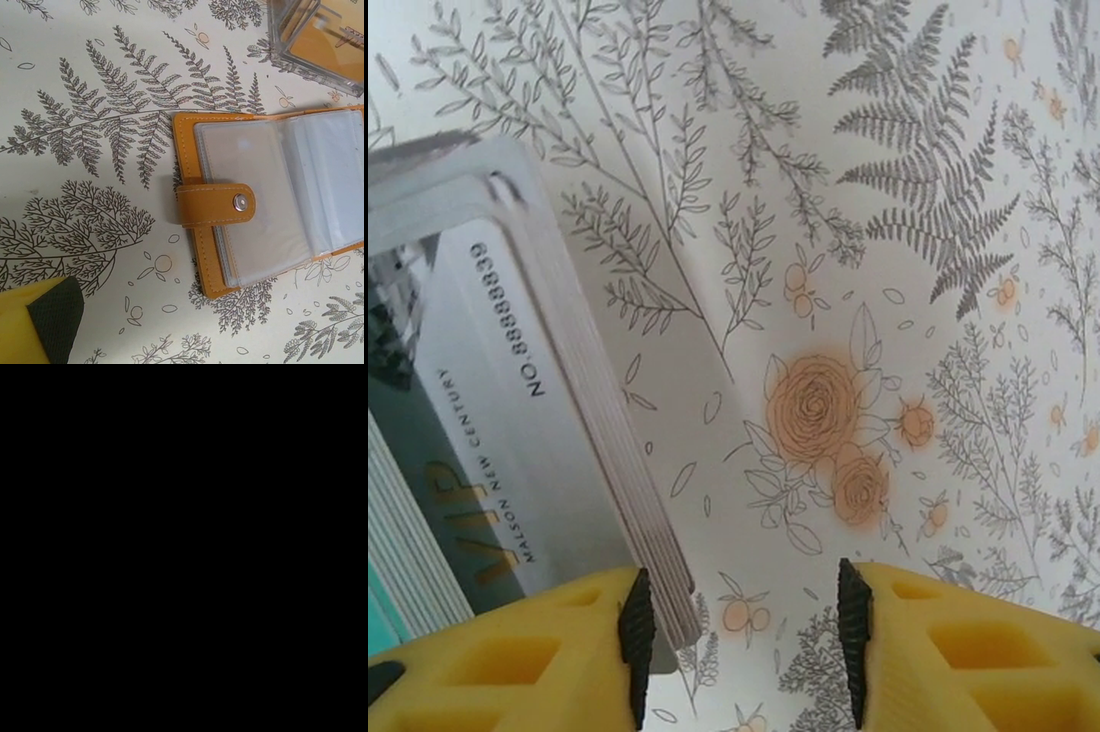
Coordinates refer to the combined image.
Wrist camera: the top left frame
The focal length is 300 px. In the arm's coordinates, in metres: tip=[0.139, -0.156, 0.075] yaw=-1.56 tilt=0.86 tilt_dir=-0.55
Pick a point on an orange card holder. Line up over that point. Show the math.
Orange card holder: at (281, 200)
Spot straight below the gripper: (155, 277)
Gap right in the image ≈ 0.075 m
Gap up in the image ≈ 0.043 m
Image right, in the arm's axes = (cos(yaw), sin(yaw)) = (cos(-1.56), sin(-1.56)) = (0.011, -1.000)
Image up, in the arm's axes = (-sin(yaw), cos(yaw)) = (1.000, 0.011)
Move = gap right × image right + gap up × image up = 0.075 × (0.011, -1.000) + 0.043 × (1.000, 0.011) = (0.044, -0.075) m
New position = tip + move = (0.139, -0.156) + (0.044, -0.075) = (0.183, -0.231) m
Distance to move = √(0.044² + (-0.075)²) = 0.087 m
Lined up already (within 0.02 m)? 0.087 ≥ 0.02, so no
